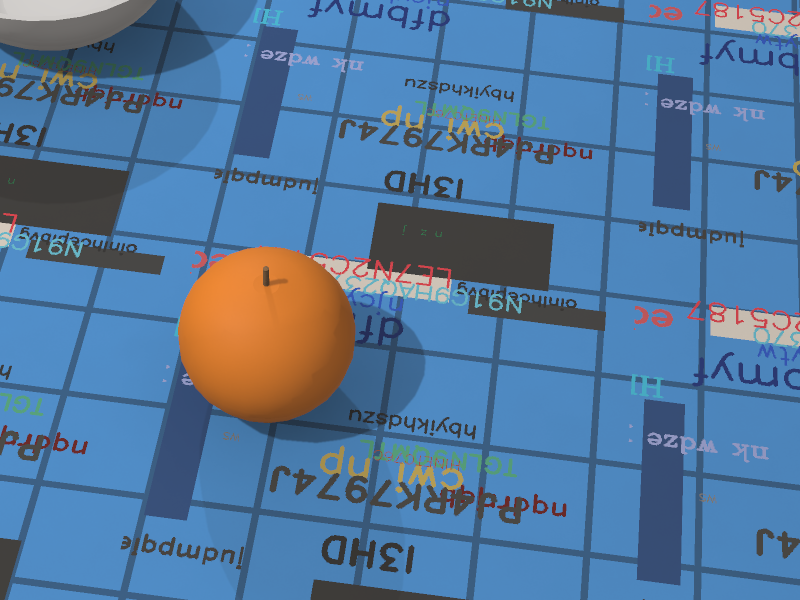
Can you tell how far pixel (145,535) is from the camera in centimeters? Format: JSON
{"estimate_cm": 71.1}

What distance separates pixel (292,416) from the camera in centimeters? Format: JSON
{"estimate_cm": 72.3}

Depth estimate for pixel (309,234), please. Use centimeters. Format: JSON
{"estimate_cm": 81.2}

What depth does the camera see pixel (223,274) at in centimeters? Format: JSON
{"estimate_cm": 71.4}

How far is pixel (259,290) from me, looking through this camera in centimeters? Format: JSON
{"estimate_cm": 70.4}

